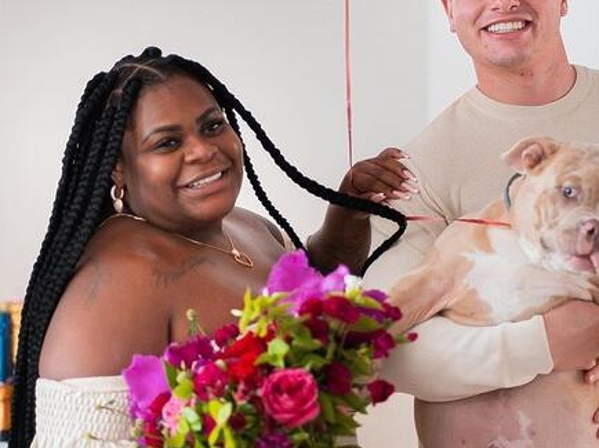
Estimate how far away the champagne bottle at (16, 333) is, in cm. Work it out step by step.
Opposite edges: (15, 301), (15, 364)
Actual size ≈ 17.6 cm
Apparent size = 364 - 301 = 63 px
Focal length ≈ 1110 px
Distance = focal length * actual size / apparent size = 1110 * 17.6 / 63 = 310.1 cm
